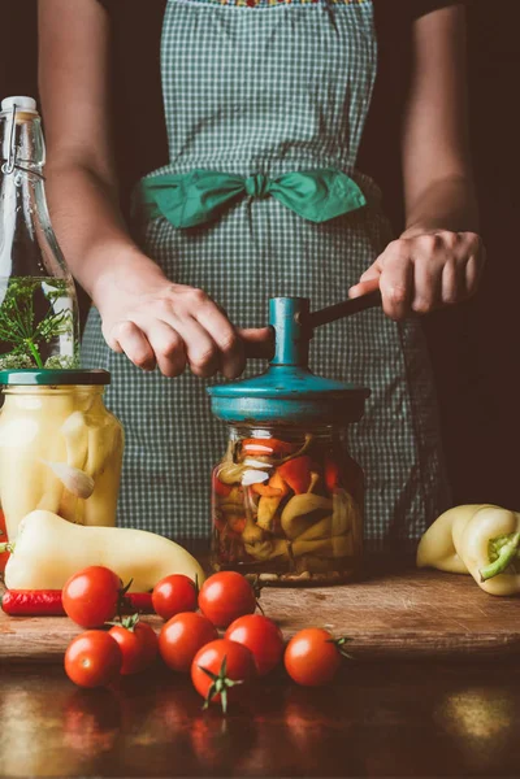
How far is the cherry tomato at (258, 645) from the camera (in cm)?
79.7
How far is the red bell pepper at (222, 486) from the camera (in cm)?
108.6
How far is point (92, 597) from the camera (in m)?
0.875
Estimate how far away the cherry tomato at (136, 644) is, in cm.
81.3
